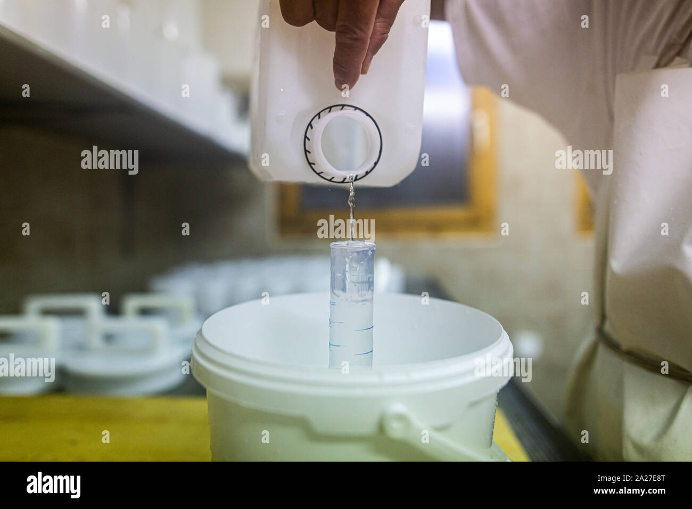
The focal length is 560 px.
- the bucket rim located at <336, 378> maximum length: 22 cm
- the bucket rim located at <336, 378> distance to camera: 37 cm
